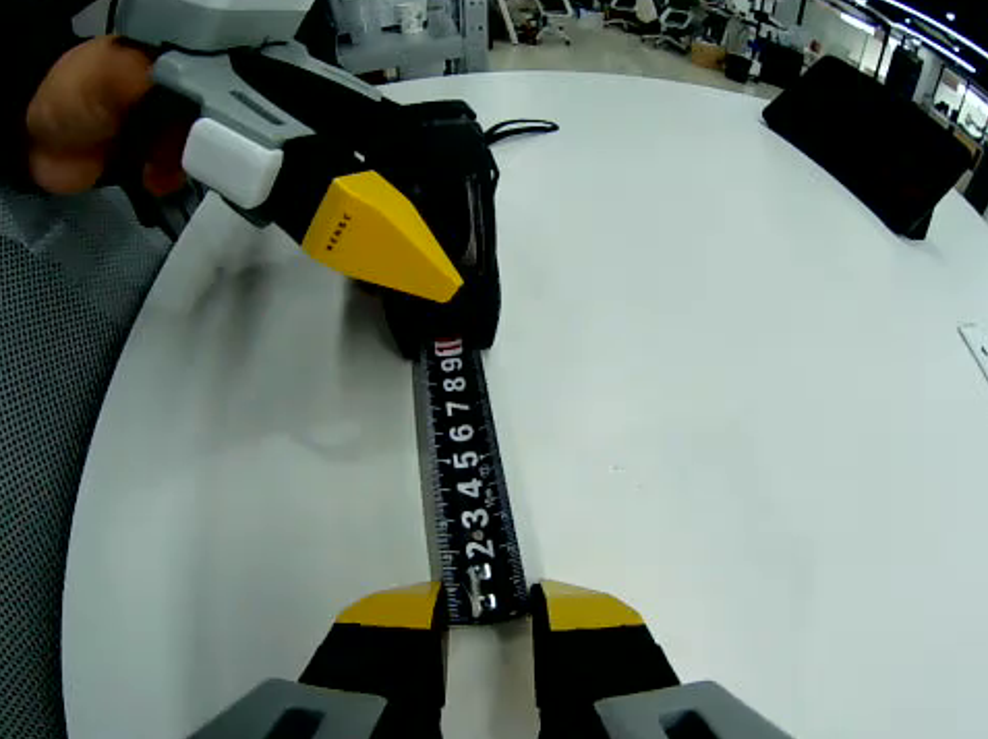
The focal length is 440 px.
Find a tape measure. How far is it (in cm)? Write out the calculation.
Pixel: (467, 499)
Endpoints: (426, 489), (503, 473)
Apparent size = sqrt((503 - 426)^2 + (489 - 473)^2) = 79 px
True size ≈ 2.4 cm
Depth = focal length * true size / apparent size = 440 * 2.4 / 79 = 13.4 cm
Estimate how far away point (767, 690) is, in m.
0.094
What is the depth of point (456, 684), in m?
0.108
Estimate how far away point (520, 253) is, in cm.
21.8
